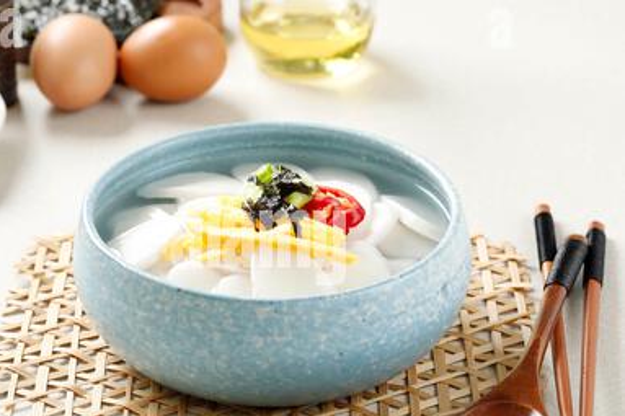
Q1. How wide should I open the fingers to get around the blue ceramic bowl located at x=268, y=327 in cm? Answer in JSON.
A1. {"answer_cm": 15.9}

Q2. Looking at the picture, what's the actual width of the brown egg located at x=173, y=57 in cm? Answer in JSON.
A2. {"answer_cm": 4.7}

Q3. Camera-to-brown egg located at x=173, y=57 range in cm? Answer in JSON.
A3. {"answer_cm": 124.3}

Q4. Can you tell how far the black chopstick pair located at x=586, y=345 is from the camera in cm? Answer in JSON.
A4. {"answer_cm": 95.6}

